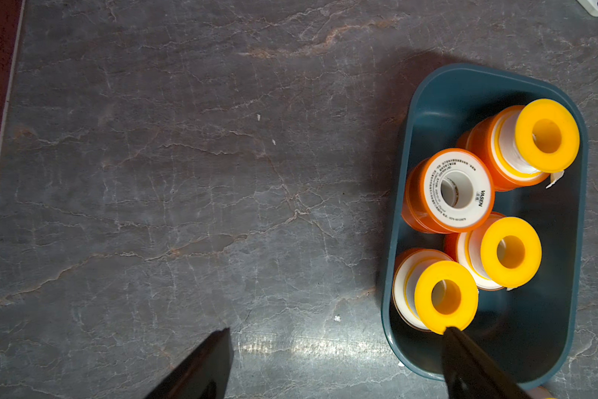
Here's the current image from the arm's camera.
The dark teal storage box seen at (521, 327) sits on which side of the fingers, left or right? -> Going by the photo, right.
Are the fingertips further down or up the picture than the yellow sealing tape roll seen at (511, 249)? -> In the picture, the fingertips appear further down.
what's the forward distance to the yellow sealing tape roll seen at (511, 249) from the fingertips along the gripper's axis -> 5.0 inches forward.
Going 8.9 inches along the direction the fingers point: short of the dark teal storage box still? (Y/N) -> N
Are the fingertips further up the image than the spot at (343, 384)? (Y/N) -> Y.
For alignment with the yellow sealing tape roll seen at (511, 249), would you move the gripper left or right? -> It's right for the yellow sealing tape roll seen at (511, 249).
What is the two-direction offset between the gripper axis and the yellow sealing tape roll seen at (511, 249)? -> The alignment correction needed for the yellow sealing tape roll seen at (511, 249) in the gripper's frame is 6.4 inches right and 2.2 inches down.
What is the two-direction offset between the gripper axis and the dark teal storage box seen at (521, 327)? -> In the gripper's frame, pointing the fingers straight at the dark teal storage box seen at (521, 327) calls for a shift of 7.1 inches right and 5.0 inches down.
